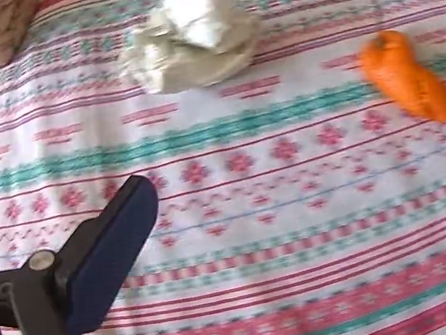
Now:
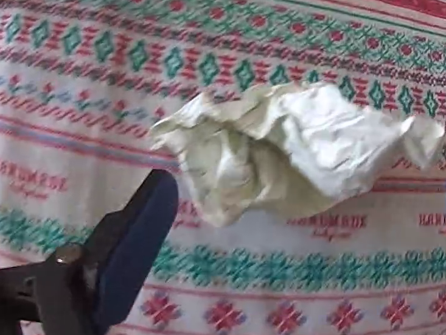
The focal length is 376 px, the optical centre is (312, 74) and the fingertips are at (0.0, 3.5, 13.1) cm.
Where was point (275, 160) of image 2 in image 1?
[189, 49]
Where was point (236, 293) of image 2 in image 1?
[199, 153]
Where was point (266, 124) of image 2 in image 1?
[164, 21]
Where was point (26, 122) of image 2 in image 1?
[51, 105]
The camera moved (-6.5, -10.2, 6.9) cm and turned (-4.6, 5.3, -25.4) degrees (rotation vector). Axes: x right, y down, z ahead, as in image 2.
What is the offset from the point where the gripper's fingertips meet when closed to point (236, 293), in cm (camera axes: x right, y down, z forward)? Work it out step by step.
Match in image 1: (199, 153)
Lens distortion: too large to triangulate
Depth by eye: about 14.1 cm
Right of the camera: about -3.3 cm
Down from the camera: about 9.5 cm
Offset = (right, down, depth) - fingertips = (-3.3, 9.5, 14.1) - (0.0, 3.5, 13.1) = (-3.3, 6.0, 1.0) cm
Between the fingers? no
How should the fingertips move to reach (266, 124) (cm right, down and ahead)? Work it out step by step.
Match in image 1: (164, 21)
Lens distortion: significant, but it mostly cancels in the depth
With the camera's turn undone = (164, 21) rotated by (4.6, -5.3, 25.4) degrees = (166, -82)
Disparity in y = -82 - 124 = -206 px
Pixels from centre = -82 - 74 = -156 px
Depth = (focal length * move down - pixels from centre * move ahead) / disparity = (376 * (-10.2) - (-156) * 6.9) / (-206) = (-3835.2 - (-1076.4)) / (-206) = -2758.8 / (-206) = 13.4 cm
Right of the camera = (x - centre x) * depth / focal length = (266 - 312) * 13.4 / 376 = -1.6 cm
Down from the camera = (y - centre y) * depth / focal length = (124 - 74) * 13.4 / 376 = 1.8 cm
Offset = (right, down, depth) - fingertips = (-1.6, 1.8, 13.4) - (0.0, 3.5, 13.1) = (-1.6, -1.7, 0.3) cm
Between the fingers? maybe
